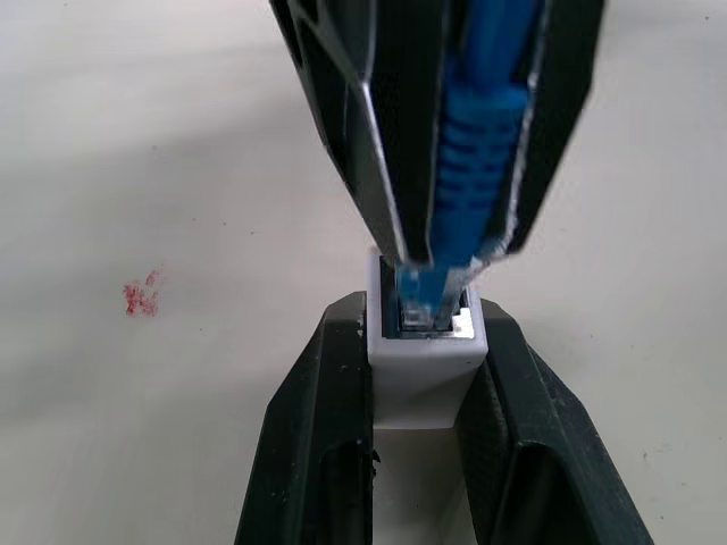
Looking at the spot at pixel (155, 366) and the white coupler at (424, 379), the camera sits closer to the white coupler at (424, 379).
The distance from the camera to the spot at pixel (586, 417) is 6.4cm.
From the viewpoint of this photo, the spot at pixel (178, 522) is 8.3cm away.
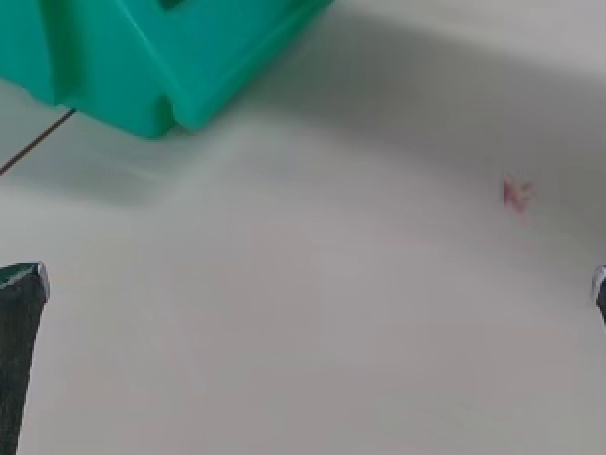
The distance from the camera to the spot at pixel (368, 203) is 23.3cm.
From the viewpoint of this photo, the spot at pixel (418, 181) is 23.9cm away.
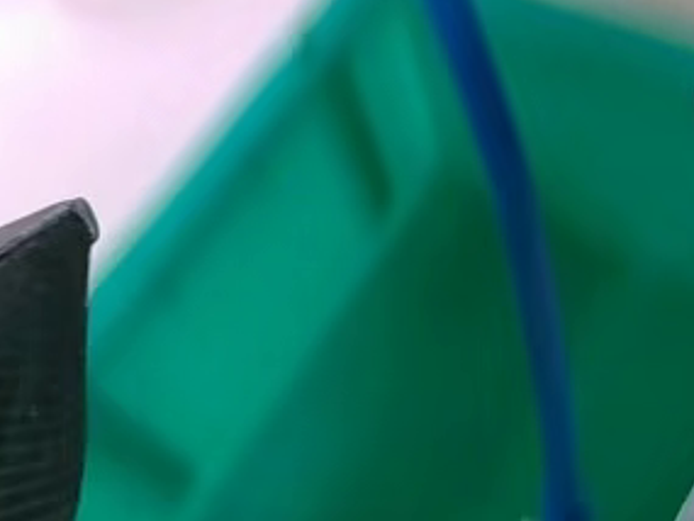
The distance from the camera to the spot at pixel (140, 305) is 20.0cm.
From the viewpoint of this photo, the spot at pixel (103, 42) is 34.9cm away.
